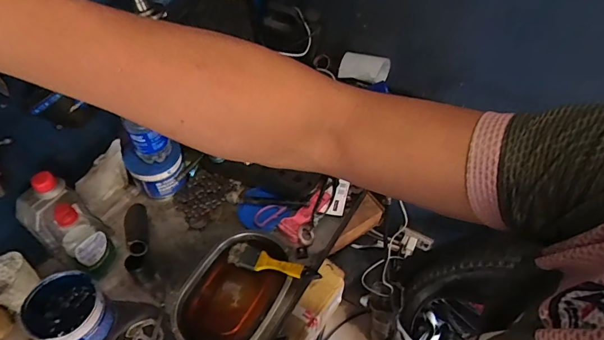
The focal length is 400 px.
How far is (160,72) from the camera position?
8.71 inches

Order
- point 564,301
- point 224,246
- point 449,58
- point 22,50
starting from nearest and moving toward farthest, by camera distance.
point 22,50 → point 564,301 → point 224,246 → point 449,58

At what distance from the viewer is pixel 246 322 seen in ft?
2.062

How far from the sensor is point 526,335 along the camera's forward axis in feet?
0.783

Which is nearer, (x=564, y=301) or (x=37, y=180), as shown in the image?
(x=564, y=301)

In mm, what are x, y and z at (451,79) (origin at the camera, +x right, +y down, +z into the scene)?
(338, -205, 895)

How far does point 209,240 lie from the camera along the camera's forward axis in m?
0.745

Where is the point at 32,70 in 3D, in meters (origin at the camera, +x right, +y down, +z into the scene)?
(-0.135, -0.049, 0.197)

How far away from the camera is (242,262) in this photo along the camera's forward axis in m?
0.688

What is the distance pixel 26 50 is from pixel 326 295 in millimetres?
985

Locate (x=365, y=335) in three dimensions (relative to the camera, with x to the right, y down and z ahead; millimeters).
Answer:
(234, 610, 1452)

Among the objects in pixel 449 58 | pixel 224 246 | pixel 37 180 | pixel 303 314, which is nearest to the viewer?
pixel 37 180

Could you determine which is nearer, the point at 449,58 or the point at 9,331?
the point at 9,331

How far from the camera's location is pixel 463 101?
0.944 m

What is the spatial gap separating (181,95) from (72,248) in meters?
0.527

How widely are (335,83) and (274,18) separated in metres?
0.693

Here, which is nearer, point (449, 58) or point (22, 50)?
point (22, 50)

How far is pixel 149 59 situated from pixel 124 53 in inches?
0.53

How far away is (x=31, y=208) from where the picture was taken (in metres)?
0.602

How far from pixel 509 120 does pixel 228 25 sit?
2.590 feet

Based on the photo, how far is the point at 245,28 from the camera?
0.940 metres

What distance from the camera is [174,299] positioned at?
66.2 cm

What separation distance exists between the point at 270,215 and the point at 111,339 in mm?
329
